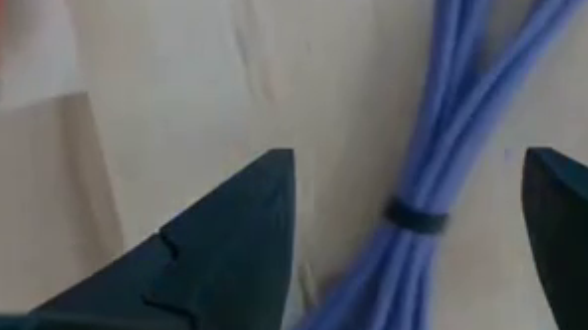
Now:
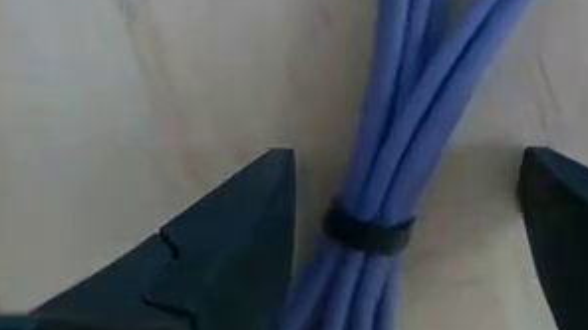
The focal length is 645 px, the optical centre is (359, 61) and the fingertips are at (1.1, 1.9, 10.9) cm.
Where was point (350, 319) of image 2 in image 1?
[399, 282]
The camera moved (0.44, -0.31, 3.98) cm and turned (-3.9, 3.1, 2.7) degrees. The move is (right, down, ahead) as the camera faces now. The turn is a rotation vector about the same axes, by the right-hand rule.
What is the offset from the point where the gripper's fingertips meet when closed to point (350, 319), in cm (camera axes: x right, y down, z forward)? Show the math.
In image 1: (399, 282)
Lens distortion: small
Corrected for the turn = (399, 282) rotated by (3.9, -3.1, -2.7) degrees = (373, 232)
Parallax in y = 232 - 319 = -87 px
Pixels from centre = 232 - 61 = 171 px
Depth = (focal length * move down - pixels from centre * move ahead) / parallax = (645 * (-0.31) - 171 * 3.98) / (-87) = (-199.95 - 680.58) / (-87) = -880.53 / (-87) = 10.1 cm
Right of the camera = (x - centre x) * depth / focal length = (350 - 359) * 10.1 / 645 = -0.1 cm
Down from the camera = (y - centre y) * depth / focal length = (319 - 61) * 10.1 / 645 = 4.0 cm
Offset = (right, down, depth) - fingertips = (-0.1, 4.0, 10.1) - (1.1, 1.9, 10.9) = (-1.2, 2.1, -0.8) cm
Between the fingers? maybe
